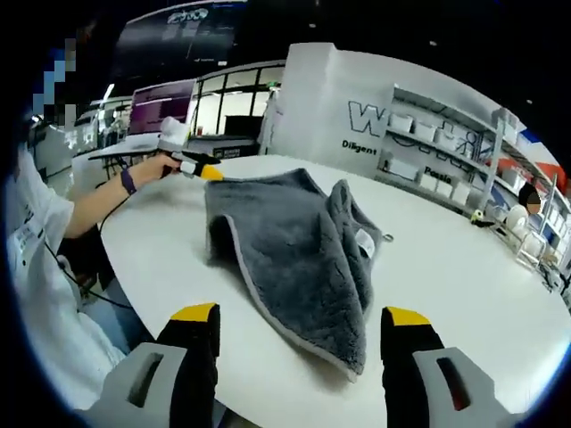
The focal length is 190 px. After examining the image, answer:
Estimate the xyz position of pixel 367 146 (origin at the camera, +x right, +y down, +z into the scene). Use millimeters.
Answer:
(1049, -1132, 2505)

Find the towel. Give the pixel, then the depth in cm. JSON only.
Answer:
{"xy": [294, 250], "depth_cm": 26.8}

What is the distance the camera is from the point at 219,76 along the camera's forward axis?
348.5 centimetres

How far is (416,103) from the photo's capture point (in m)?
1.832

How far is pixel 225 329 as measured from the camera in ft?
0.517

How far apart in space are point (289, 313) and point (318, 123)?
9.439ft

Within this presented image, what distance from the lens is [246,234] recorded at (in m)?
0.274

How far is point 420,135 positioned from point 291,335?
253.5cm

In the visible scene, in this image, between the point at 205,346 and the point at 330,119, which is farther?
the point at 330,119

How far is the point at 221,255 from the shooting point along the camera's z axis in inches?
10.24

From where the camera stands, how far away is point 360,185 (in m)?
0.859

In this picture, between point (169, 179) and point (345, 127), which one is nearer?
point (169, 179)

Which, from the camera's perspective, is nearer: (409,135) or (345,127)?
(409,135)

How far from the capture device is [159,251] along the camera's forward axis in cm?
23.1

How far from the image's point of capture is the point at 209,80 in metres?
3.642

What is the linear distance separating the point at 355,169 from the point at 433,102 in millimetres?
1589

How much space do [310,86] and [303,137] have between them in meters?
0.861

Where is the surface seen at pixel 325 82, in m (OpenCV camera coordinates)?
(0.424, -2.098, 2.216)
